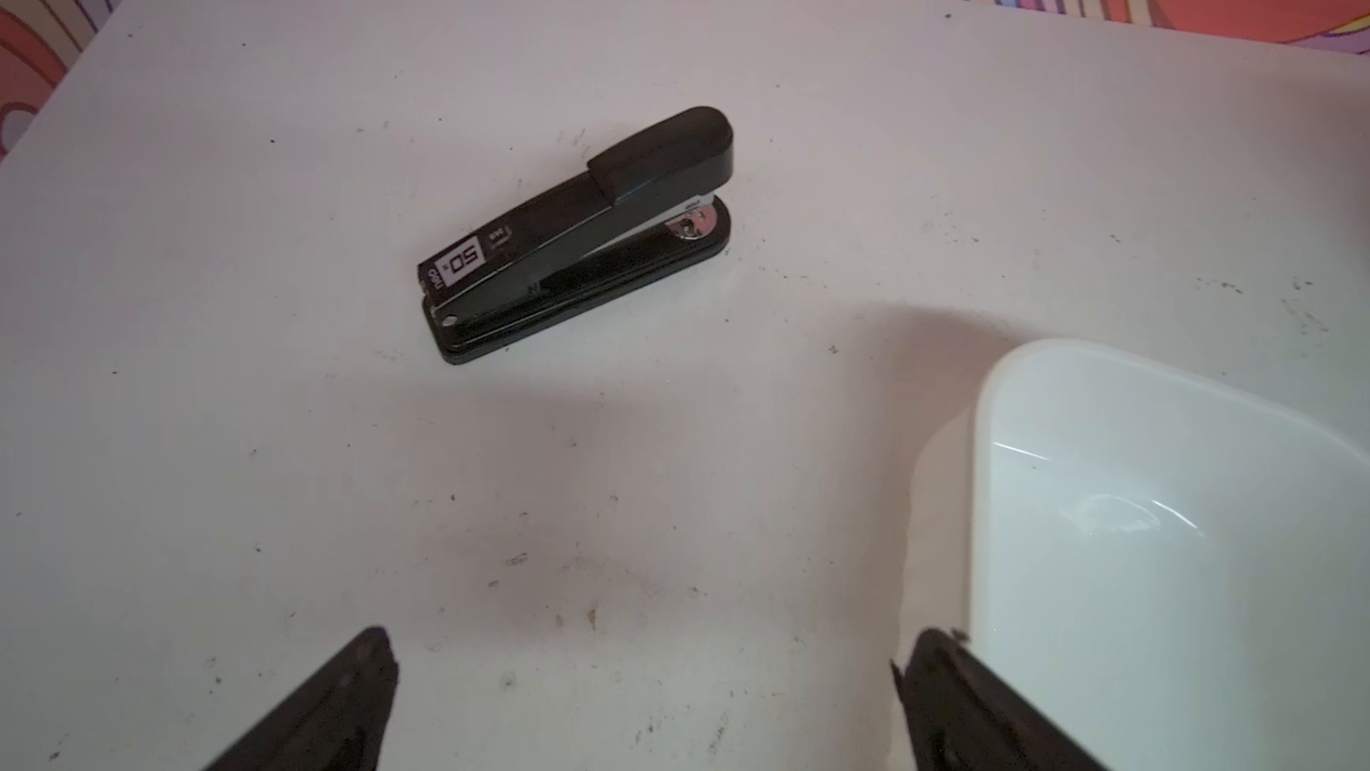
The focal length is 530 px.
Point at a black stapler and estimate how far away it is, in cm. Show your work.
Position in the image: (631, 220)
Opposite edges: (424, 310), (731, 168)
Apparent size = √((731 − 424)² + (310 − 168)²) = 338 px
True size ≈ 14.3 cm
Depth = focal length × true size ÷ apparent size = 530 × 14.3 ÷ 338 = 22.4 cm
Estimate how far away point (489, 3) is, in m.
0.35
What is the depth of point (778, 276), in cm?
27.6
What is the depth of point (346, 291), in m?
0.25
